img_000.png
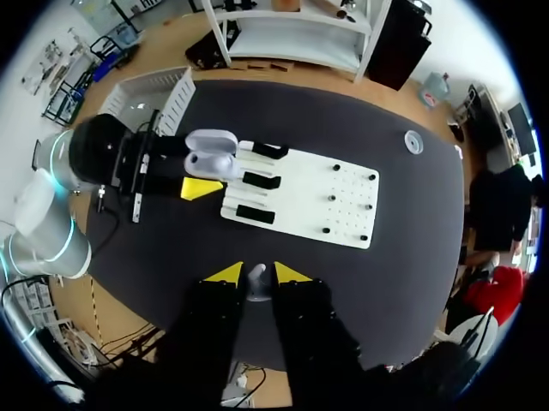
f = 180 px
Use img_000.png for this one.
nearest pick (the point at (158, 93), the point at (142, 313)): the point at (142, 313)
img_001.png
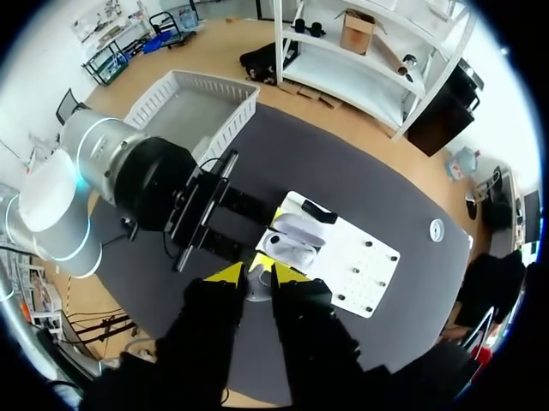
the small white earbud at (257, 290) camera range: 10.0 cm
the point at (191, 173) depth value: 14.9 cm
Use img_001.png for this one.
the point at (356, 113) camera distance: 130.9 cm
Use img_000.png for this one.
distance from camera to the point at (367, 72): 119.0 cm
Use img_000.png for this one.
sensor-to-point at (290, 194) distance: 33.3 cm
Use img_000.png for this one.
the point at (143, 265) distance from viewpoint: 34.2 cm
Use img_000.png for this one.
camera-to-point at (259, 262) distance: 32.5 cm
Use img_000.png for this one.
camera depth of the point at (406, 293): 28.2 cm
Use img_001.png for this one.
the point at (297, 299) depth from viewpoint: 7.3 cm
